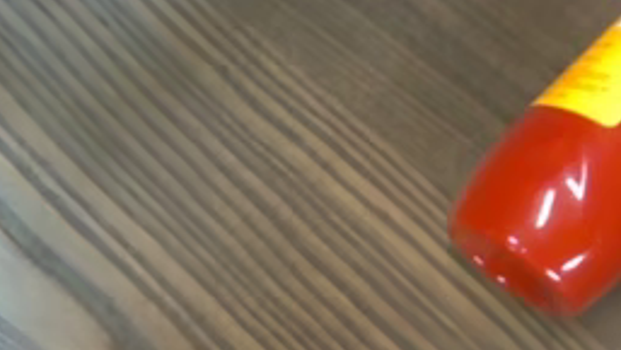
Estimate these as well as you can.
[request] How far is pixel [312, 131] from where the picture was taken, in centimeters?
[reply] Roughly 31.4 cm from the viewpoint.
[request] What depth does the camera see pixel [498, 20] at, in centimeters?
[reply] About 32.1 cm from the camera.
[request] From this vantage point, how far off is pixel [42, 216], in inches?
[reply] Depth: 12.1 in.
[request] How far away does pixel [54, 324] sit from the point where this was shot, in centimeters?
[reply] Depth: 30.5 cm.
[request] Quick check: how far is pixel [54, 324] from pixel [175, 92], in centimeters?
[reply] Estimated: 10.5 cm.
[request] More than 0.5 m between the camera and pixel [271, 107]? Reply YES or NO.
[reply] NO.
